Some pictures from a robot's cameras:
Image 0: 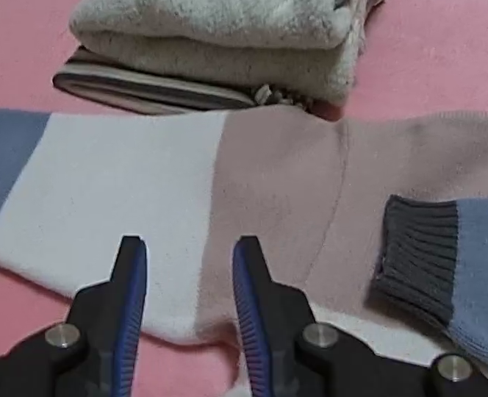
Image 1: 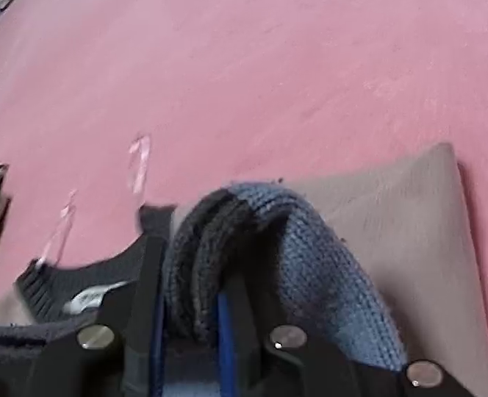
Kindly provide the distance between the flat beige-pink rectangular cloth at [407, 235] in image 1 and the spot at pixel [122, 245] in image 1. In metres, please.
0.205 meters
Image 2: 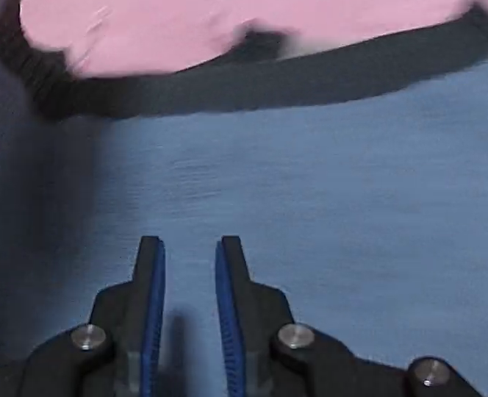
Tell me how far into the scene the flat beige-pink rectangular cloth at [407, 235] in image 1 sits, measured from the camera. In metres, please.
0.161 meters
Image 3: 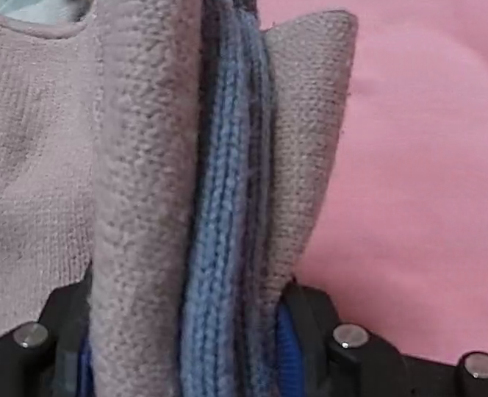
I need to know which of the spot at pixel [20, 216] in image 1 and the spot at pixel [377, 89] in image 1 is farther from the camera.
the spot at pixel [20, 216] in image 1
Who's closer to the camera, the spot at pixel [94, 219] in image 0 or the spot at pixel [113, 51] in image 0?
the spot at pixel [94, 219] in image 0
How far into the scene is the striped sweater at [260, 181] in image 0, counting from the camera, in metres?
0.273 meters
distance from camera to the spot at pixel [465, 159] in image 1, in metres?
0.173 meters
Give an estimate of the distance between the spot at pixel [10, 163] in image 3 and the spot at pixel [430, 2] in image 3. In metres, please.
0.335 meters
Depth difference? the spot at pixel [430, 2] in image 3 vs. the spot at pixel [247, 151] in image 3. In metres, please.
0.236 meters
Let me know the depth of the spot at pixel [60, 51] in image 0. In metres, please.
0.394 meters
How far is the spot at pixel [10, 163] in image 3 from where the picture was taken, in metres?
0.148 meters
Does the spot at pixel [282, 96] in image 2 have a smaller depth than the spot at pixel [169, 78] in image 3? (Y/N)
N
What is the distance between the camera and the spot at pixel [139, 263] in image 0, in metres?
0.112 meters
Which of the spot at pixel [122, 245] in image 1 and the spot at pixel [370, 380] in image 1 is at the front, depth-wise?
the spot at pixel [370, 380] in image 1
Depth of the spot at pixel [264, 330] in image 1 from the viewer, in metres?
0.087 meters
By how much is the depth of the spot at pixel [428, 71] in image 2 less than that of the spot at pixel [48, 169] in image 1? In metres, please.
0.269 meters
